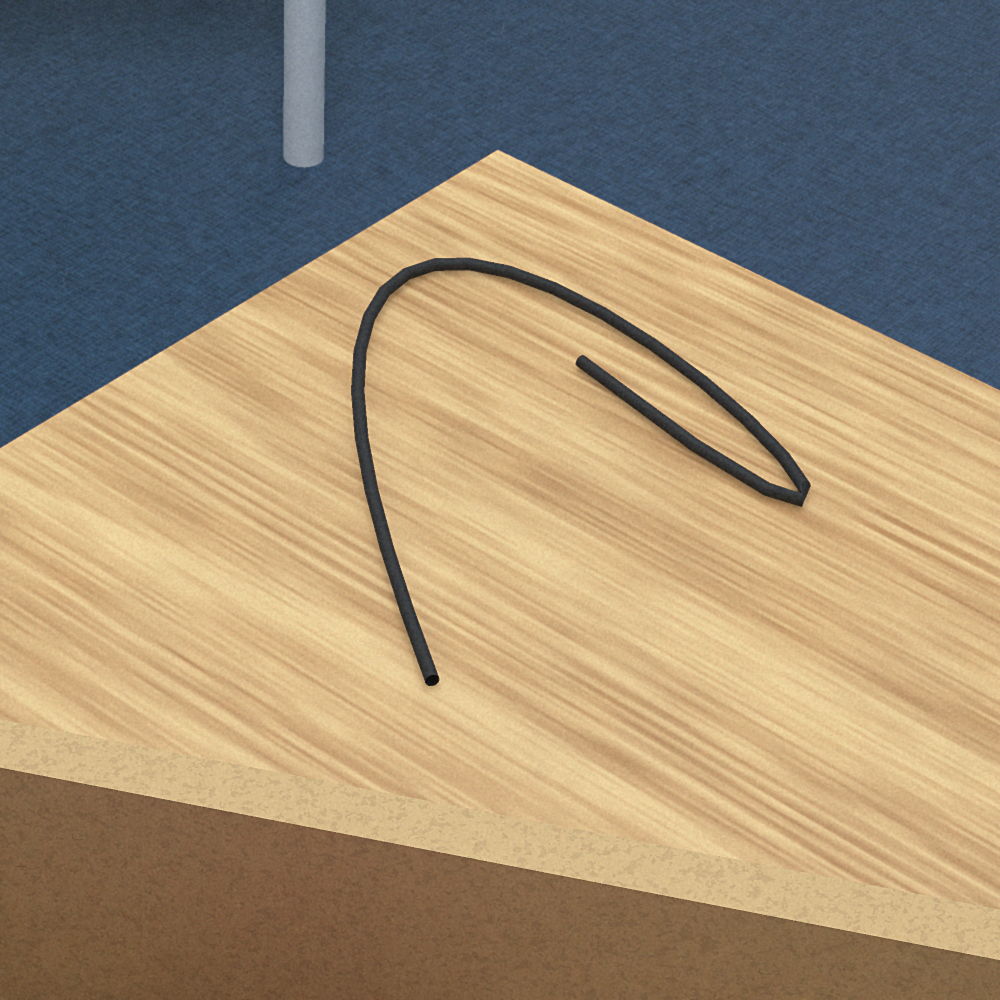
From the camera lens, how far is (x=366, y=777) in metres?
0.653

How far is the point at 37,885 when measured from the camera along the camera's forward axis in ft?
1.839

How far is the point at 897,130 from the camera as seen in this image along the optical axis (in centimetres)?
213.6

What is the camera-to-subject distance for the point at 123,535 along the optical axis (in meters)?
0.715

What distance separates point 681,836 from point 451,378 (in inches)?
6.83

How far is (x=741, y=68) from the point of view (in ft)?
7.203

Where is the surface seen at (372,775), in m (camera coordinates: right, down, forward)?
(-0.028, 0.061, 0.654)

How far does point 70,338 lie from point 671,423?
1.179m

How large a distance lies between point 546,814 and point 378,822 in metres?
0.115

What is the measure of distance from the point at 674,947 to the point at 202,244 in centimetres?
148.5

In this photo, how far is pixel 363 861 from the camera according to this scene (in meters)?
0.537

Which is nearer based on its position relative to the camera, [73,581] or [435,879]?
[435,879]

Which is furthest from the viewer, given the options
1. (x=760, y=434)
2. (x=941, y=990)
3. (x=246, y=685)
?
(x=760, y=434)

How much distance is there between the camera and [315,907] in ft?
1.796

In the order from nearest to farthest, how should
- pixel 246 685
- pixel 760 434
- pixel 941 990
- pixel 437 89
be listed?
pixel 941 990
pixel 246 685
pixel 760 434
pixel 437 89

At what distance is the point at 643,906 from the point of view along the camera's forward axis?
0.529 metres

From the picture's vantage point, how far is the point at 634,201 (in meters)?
2.045

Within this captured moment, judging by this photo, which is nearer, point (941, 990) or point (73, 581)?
point (941, 990)

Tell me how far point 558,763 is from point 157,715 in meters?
0.091

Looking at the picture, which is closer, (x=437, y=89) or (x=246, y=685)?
(x=246, y=685)

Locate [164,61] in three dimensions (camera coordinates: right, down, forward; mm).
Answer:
(-245, -320, 2163)

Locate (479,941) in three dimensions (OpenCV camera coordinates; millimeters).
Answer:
(-4, 81, 543)

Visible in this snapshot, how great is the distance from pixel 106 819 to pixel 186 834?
0.050ft
